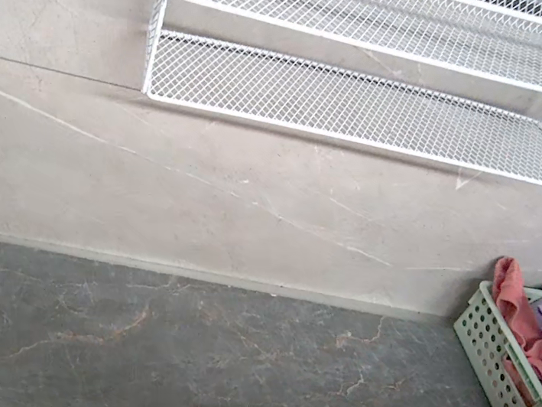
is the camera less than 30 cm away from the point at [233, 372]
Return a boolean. False
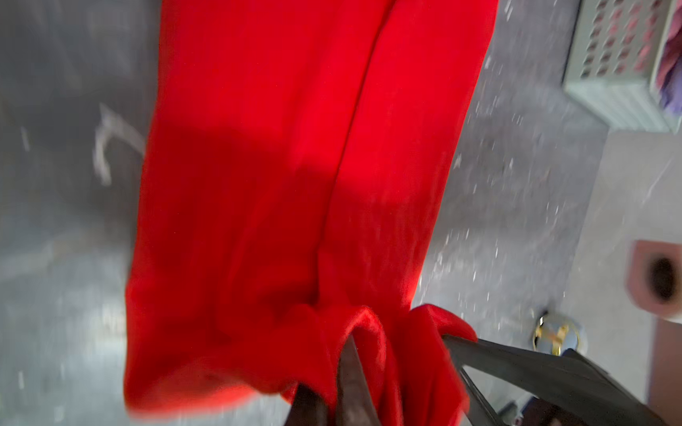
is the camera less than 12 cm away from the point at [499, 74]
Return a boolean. False
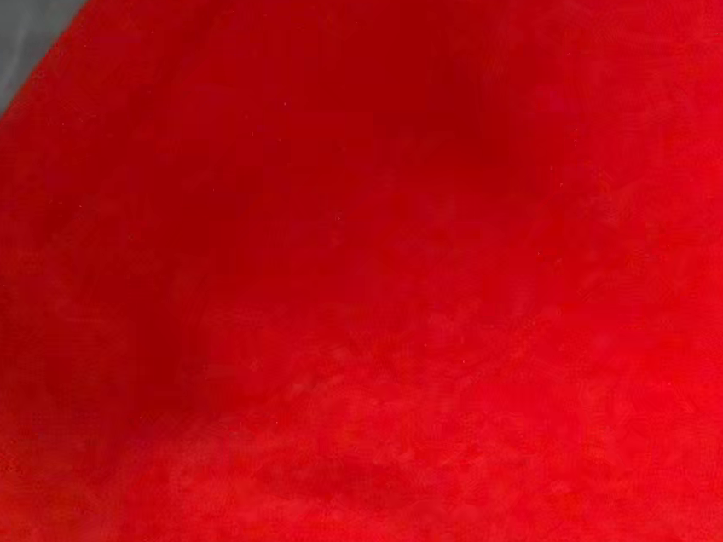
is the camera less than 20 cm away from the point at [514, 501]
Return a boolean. True
